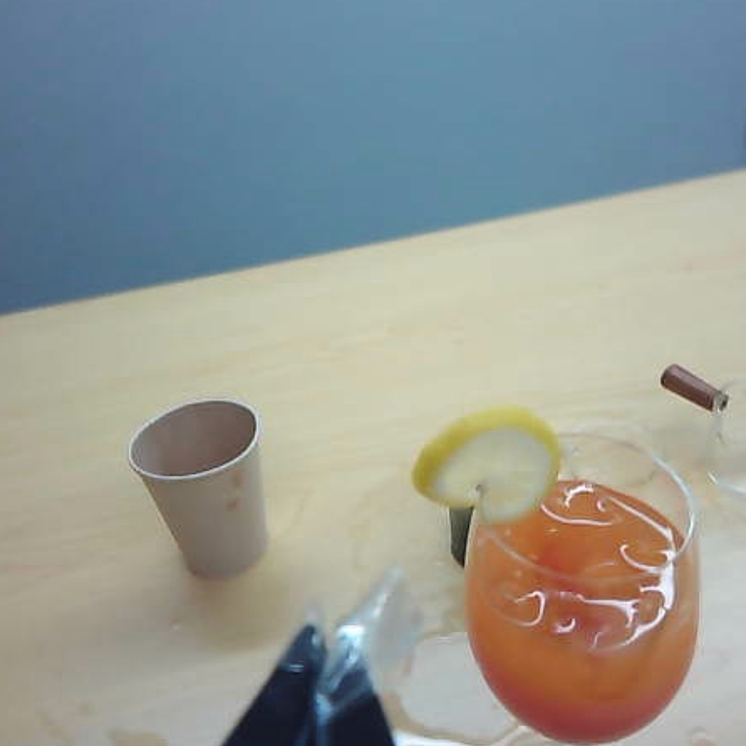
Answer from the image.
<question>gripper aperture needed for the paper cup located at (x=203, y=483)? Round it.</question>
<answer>6 cm</answer>
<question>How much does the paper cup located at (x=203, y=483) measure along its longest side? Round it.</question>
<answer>11 cm</answer>
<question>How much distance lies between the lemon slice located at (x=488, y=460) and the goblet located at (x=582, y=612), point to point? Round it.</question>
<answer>5 cm</answer>
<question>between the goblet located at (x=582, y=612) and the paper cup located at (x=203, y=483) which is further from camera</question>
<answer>the paper cup</answer>
